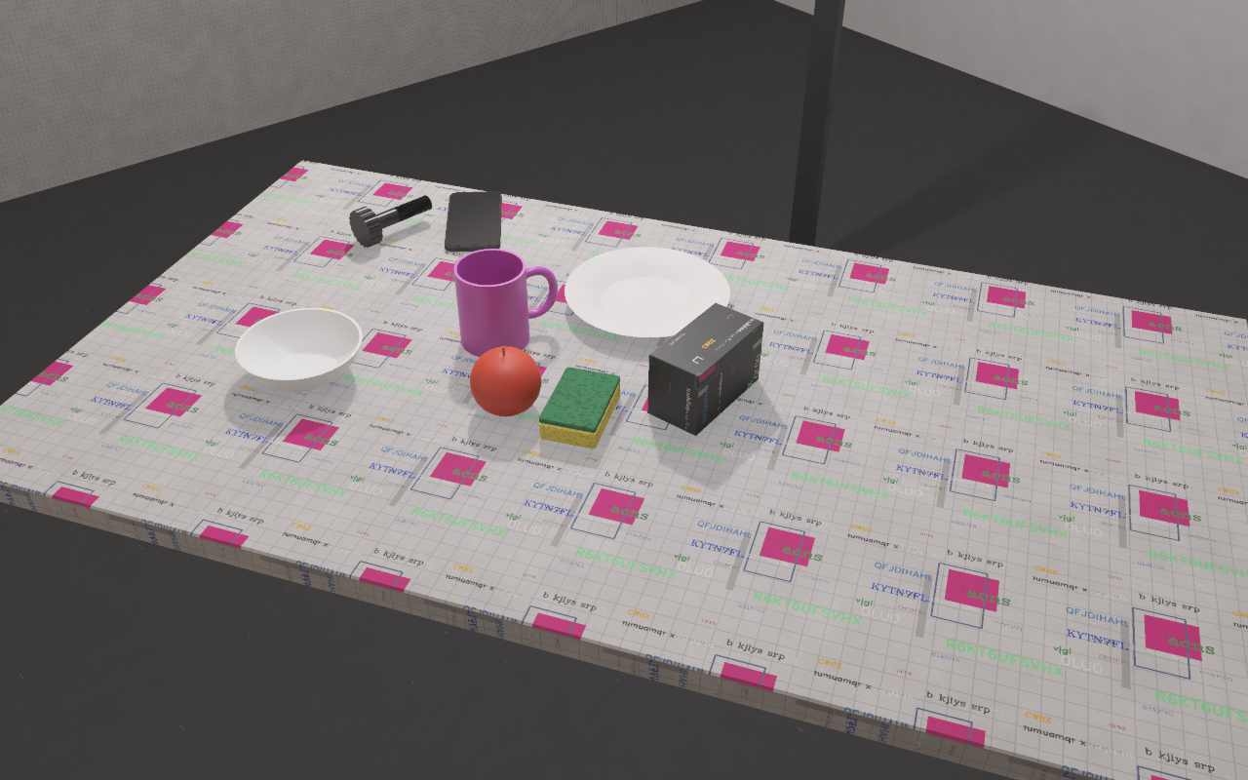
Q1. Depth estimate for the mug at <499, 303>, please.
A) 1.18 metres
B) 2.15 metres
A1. A) 1.18 metres

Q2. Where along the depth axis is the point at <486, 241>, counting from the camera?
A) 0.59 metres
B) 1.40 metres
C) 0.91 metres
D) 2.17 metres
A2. B) 1.40 metres

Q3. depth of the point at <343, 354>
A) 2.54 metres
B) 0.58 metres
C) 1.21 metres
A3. C) 1.21 metres

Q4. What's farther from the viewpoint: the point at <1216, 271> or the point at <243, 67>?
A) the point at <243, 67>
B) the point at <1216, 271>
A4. A) the point at <243, 67>

